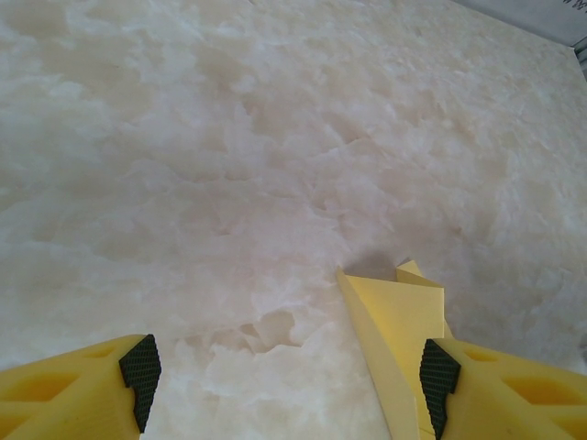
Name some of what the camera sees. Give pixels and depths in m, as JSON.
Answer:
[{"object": "plane", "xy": [396, 335], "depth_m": 0.254}]

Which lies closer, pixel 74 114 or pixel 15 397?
pixel 15 397

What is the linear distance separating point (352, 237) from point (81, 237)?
0.657ft

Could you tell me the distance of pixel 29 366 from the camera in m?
0.072

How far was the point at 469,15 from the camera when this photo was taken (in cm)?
50.8

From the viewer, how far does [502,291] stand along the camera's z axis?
1.164 ft

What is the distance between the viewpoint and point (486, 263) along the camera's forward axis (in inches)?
14.11

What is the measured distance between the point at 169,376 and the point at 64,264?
9.2cm

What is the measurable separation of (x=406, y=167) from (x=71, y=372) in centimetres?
33.9

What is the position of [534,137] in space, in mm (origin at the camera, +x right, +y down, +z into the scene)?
(327, -114, 472)

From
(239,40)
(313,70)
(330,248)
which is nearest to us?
(330,248)

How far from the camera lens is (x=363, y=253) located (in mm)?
303

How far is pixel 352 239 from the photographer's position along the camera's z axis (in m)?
0.303

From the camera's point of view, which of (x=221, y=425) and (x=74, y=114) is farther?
(x=74, y=114)

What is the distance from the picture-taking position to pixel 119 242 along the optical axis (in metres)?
0.230

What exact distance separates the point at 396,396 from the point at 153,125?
25.9 cm

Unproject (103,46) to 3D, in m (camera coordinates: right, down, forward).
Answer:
(-0.139, -0.134, 0.270)

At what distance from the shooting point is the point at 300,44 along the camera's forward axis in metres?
0.354
